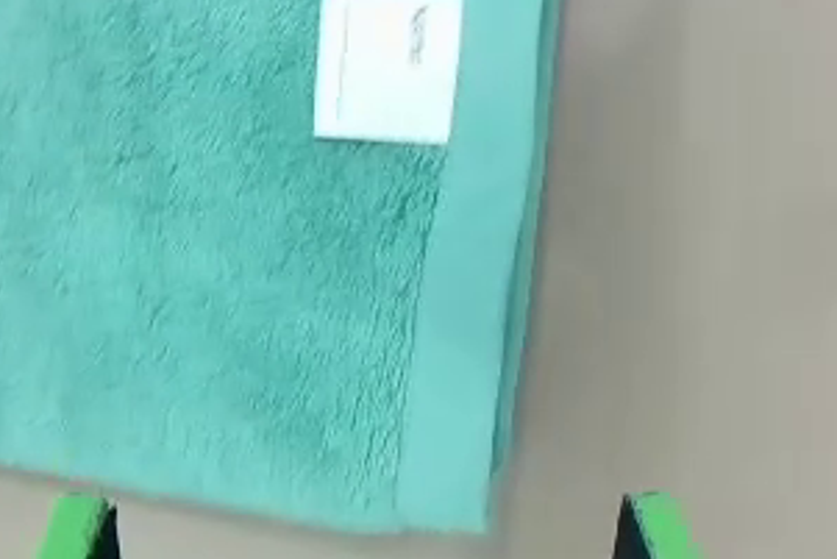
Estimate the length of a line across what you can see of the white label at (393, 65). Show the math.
Actual size ≈ 3.1 cm
Endpoints: (319, 62), (458, 69)
Size in the image = √((458 - 319)² + (69 - 62)²) = 139 px
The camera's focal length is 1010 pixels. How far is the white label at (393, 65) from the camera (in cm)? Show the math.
Distance from the camera = focal length · actual size / size in the image = 1010 · 3.1 / 139 = 22.5 cm
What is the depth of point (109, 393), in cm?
24.4
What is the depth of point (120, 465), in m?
0.25
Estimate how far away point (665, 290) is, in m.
0.22
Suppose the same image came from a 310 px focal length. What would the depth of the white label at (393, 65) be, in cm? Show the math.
Distance from the camera = focal length · actual size / size in the image = 310 · 3.1 / 139 = 6.9 cm
